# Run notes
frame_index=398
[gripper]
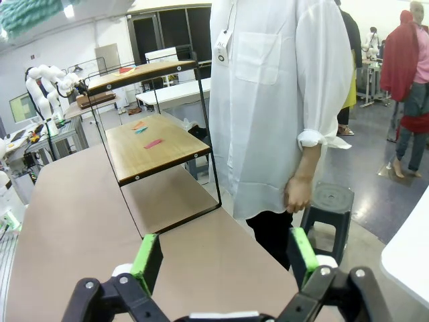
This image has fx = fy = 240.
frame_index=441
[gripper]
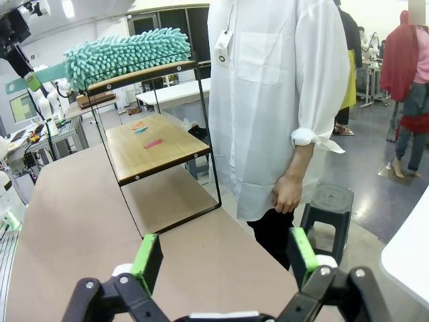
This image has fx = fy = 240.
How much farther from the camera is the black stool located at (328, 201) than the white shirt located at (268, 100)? The black stool located at (328, 201) sits deeper in the scene than the white shirt located at (268, 100), by 591 mm.
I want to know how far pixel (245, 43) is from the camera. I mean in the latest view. From the lens, pixel (245, 43) is about 585 mm away.
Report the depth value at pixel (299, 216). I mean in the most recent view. The range from the camera to pixel (299, 216) is 1653 mm.
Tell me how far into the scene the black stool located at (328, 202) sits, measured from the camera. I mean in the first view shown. The estimated depth of the black stool located at (328, 202) from the camera is 1183 mm.
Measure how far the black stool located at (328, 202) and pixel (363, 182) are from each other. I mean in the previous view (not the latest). The estimated distance from pixel (363, 182) to the black stool located at (328, 202) is 924 mm.
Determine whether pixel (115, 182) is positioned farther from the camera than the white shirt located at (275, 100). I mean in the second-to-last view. Yes.
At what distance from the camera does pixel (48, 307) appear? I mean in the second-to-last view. The range from the camera to pixel (48, 307) is 349 mm.
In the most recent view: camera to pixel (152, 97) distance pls Measured from the camera, pixel (152, 97) is 2014 mm away.
